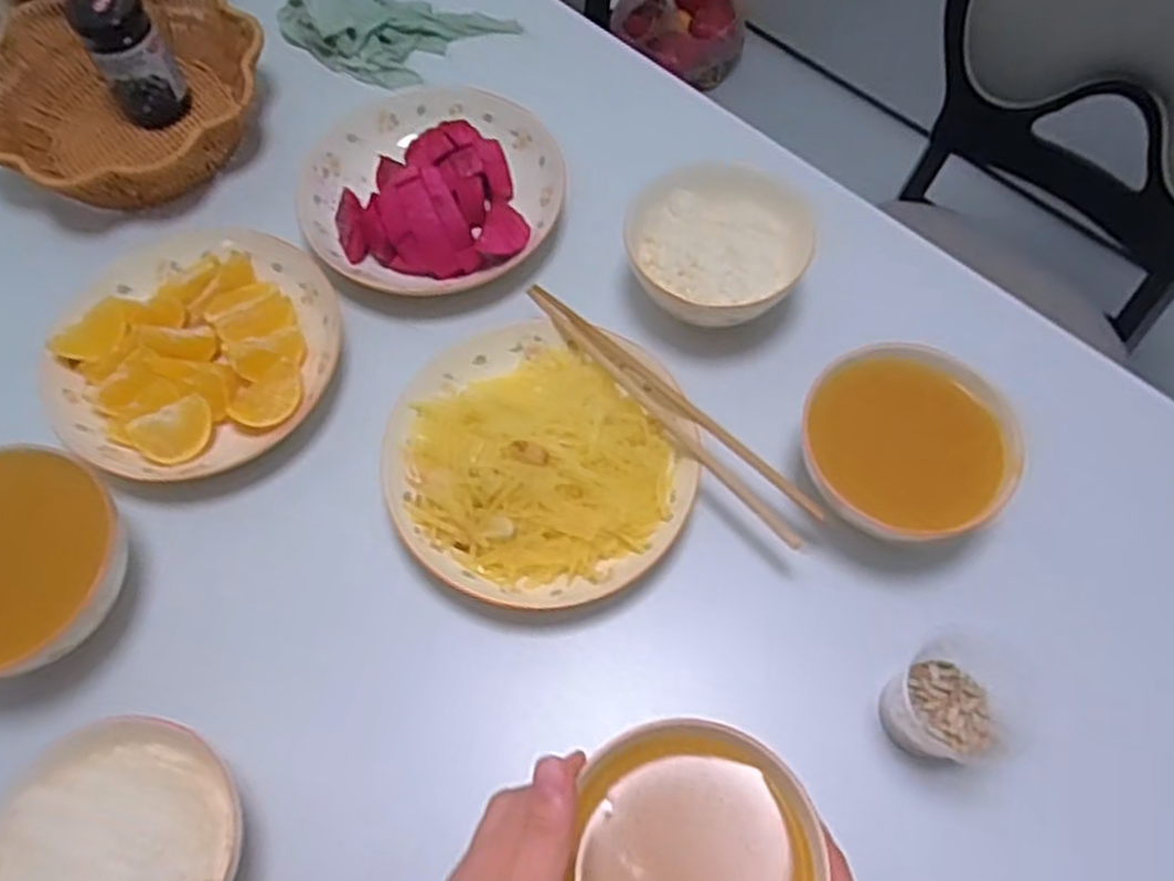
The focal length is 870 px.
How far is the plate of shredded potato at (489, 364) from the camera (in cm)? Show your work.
Edges: (423, 367), (644, 574)
True span: about 20.2 cm
Span in pixels = sqrt((644 - 423)^2 + (574 - 367)^2) = 303 px
Distance = focal length * true span / span in pixels = 870 * 20.2 / 303 = 58.0 cm
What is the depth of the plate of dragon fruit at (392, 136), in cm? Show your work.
Edges: (296, 191), (566, 191)
True span: about 22.0 cm
Span in pixels = 566 - 296 = 270 px
Distance = focal length * true span / span in pixels = 870 * 22.0 / 270 = 70.9 cm
